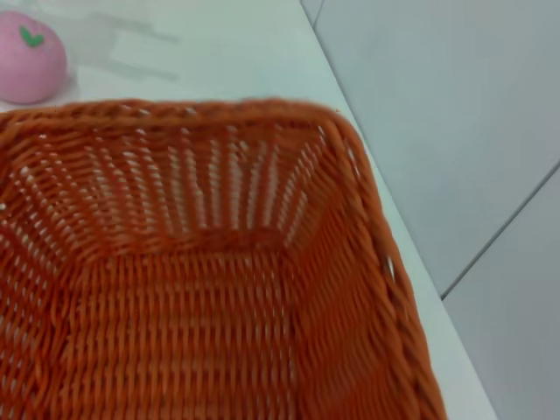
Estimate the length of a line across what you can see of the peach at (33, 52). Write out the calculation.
Actual size ≈ 6.2 cm
Edge pixels: (33, 18), (33, 102)
Size in pixels = 102 - 18 = 84 px
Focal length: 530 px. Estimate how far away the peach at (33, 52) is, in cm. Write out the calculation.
Depth = focal length * actual size / size in pixels = 530 * 6.2 / 84 = 39.1 cm
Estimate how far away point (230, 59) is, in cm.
55.0
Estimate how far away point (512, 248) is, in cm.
33.3
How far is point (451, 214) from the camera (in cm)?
38.9
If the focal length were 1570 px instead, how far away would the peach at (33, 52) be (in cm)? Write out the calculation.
Depth = focal length * actual size / size in pixels = 1570 * 6.2 / 84 = 115.9 cm
